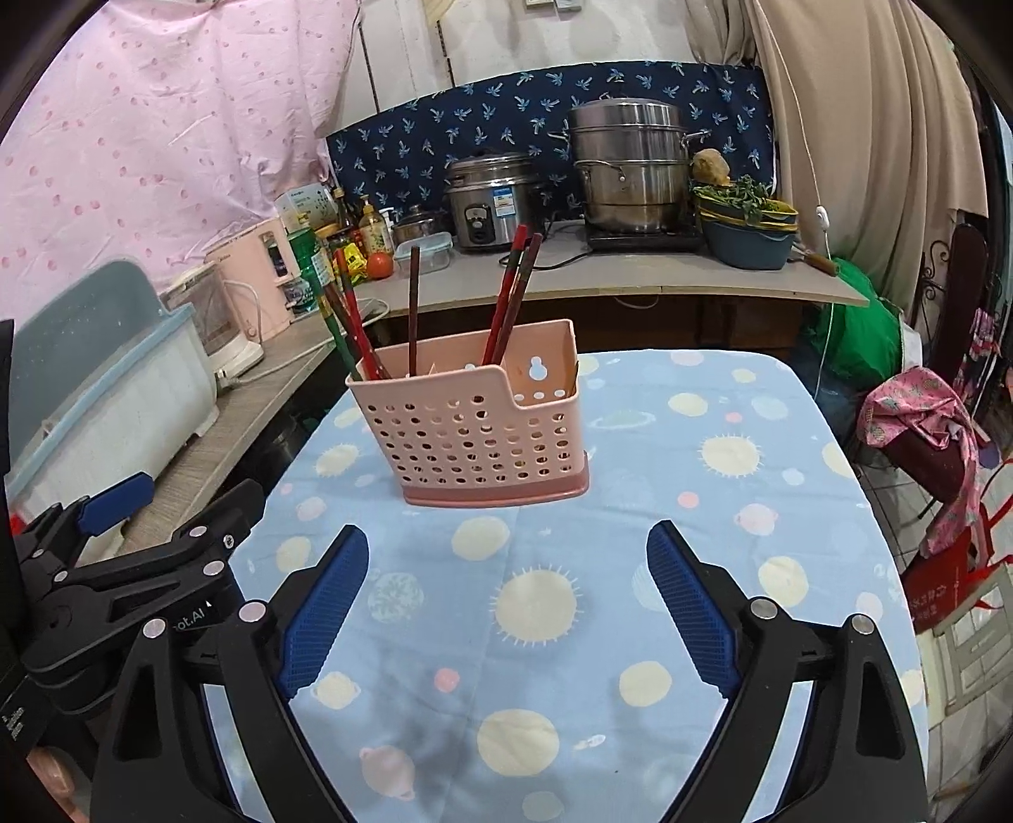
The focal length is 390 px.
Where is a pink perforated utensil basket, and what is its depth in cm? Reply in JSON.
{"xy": [469, 435], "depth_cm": 31.9}
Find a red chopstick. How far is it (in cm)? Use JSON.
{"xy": [522, 230], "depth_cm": 29.0}
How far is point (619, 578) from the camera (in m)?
0.281
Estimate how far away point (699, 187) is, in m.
0.684
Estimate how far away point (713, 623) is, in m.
0.068
